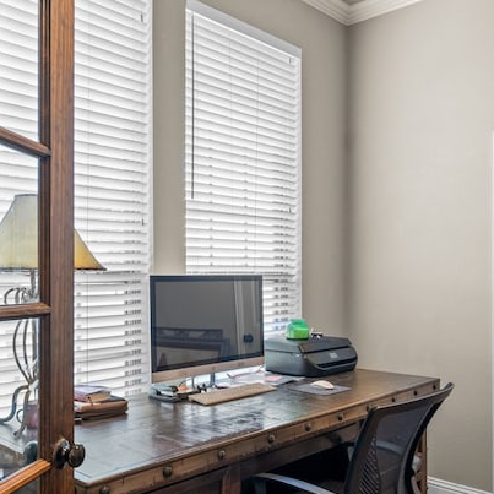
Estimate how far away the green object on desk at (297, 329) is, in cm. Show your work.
Edge pixels: (285, 333), (310, 332)
True size: about 12.0 cm
Apparent size = sqrt((310 - 285)^2 + (333 - 332)^2) = 25 px
Focal length: about 570 px
Depth = focal length * true size / apparent size = 570 * 12.0 / 25 = 273.6 cm
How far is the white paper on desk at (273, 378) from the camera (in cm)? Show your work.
Edge pixels: (232, 376), (303, 379)
True size: about 32.4 cm
Apparent size = sqrt((303 - 232)^2 + (379 - 376)^2) = 71 px
Depth = focal length * true size / apparent size = 570 * 32.4 / 71 = 260.1 cm
